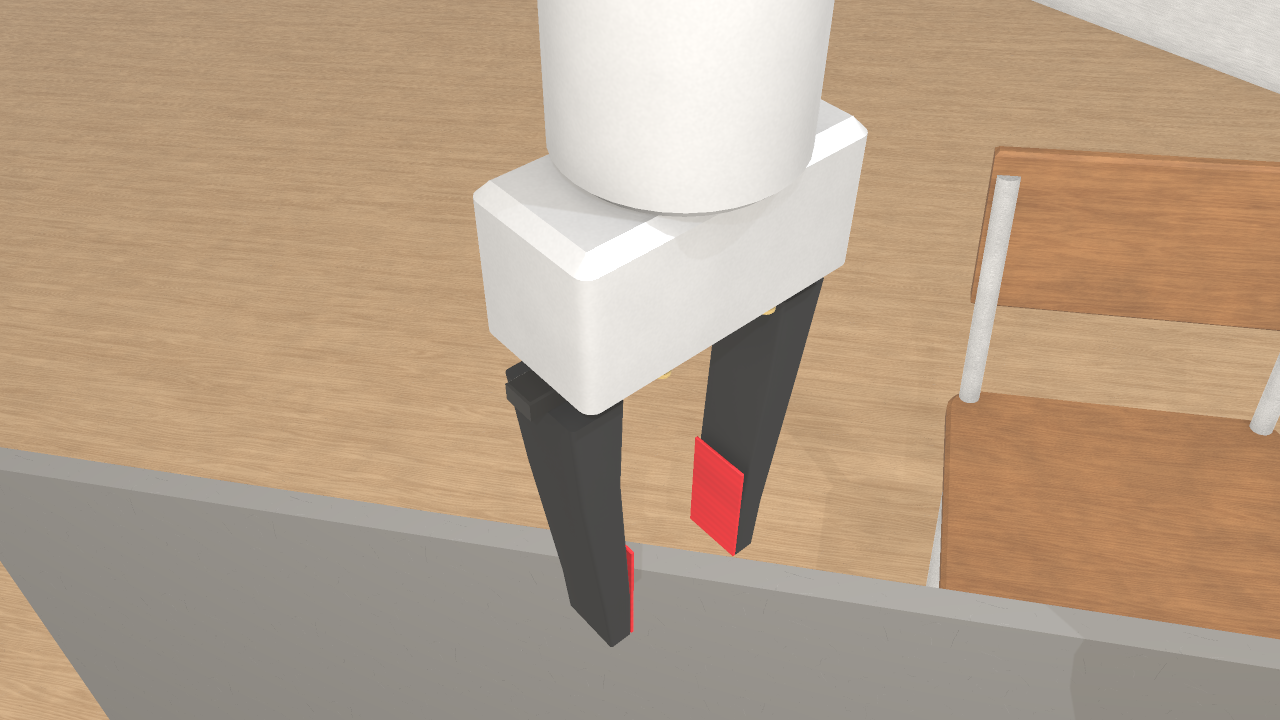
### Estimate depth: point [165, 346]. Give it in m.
2.50

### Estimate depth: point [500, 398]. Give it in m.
2.28

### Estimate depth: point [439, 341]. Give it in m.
2.44

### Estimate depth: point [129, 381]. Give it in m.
2.40

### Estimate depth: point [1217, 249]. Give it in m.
1.28

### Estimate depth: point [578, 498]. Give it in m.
0.25

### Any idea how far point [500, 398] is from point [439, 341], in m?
0.26

